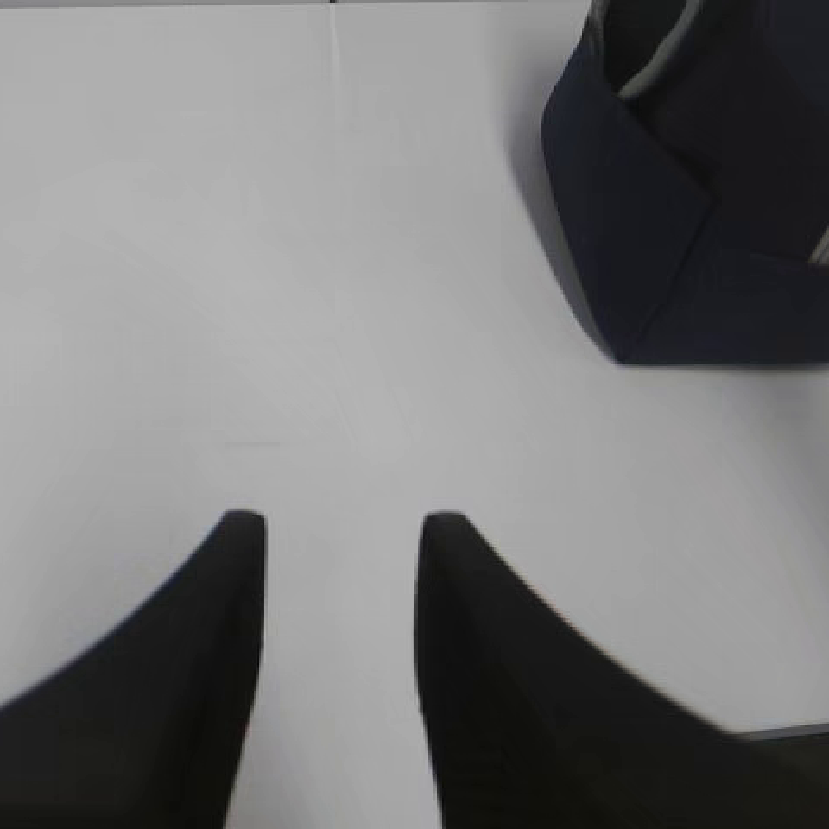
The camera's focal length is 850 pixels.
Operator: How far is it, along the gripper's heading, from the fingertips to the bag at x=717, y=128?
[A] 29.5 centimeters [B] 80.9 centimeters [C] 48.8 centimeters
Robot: A
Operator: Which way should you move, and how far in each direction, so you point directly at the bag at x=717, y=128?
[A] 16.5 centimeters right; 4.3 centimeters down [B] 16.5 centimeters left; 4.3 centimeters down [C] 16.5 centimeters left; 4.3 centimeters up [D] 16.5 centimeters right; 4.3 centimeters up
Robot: D
